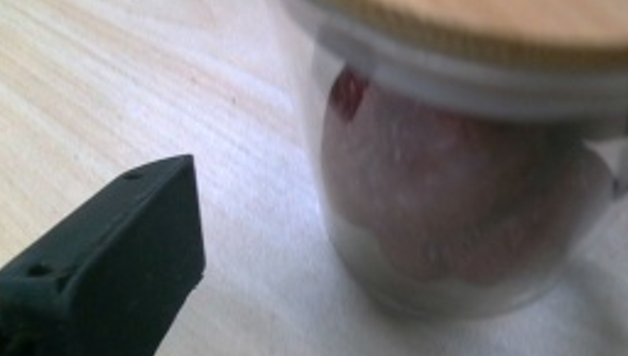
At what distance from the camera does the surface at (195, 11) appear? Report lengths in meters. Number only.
0.165
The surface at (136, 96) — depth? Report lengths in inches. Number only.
6.0
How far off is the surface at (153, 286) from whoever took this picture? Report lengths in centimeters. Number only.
8.1
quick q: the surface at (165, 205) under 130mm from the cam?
Yep
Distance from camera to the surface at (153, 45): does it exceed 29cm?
Nope
